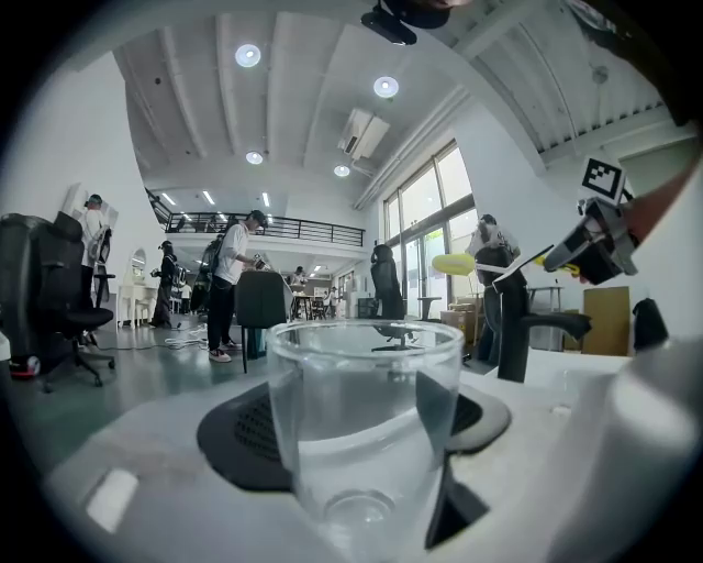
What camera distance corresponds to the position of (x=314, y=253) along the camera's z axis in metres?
5.714

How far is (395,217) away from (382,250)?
169.04 inches

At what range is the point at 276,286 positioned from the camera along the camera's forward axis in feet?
3.725

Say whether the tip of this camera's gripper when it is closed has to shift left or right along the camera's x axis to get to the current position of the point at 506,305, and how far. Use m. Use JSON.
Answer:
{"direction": "right", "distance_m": 0.190}

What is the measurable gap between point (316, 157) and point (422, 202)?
4.110 metres

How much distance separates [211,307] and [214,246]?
0.629 m

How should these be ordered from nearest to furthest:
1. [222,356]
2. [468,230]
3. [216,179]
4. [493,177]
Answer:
[222,356] → [493,177] → [468,230] → [216,179]

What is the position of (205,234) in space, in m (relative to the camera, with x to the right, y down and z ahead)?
(-5.037, -1.776, 4.238)

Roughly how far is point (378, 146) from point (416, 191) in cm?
198.5

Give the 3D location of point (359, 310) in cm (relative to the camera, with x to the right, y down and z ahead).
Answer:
(7.6, 81.9, 596.9)

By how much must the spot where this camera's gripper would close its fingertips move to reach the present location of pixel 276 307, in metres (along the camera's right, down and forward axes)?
(-0.611, 0.089, 1.044)

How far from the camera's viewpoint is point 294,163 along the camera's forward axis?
5.292 meters

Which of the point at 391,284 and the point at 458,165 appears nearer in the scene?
the point at 391,284

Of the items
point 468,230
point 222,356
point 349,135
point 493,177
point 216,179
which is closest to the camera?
point 222,356

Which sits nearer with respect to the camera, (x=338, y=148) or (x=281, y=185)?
(x=338, y=148)

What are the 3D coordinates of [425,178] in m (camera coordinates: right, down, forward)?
(1.840, -2.969, 3.836)

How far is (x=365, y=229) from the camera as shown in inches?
253.43

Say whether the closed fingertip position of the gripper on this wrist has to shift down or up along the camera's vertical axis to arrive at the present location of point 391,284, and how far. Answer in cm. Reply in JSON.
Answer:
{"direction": "up", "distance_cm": 8.6}

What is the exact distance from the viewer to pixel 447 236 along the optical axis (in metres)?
3.253

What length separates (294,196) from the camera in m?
5.622

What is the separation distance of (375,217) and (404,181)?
1.628 meters

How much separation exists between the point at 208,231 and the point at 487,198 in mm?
8043

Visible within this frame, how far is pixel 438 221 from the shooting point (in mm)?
3428

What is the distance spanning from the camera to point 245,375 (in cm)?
108.6

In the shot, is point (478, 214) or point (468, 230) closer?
point (478, 214)

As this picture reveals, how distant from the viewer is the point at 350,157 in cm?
487.2

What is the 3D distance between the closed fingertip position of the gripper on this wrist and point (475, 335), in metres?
2.487
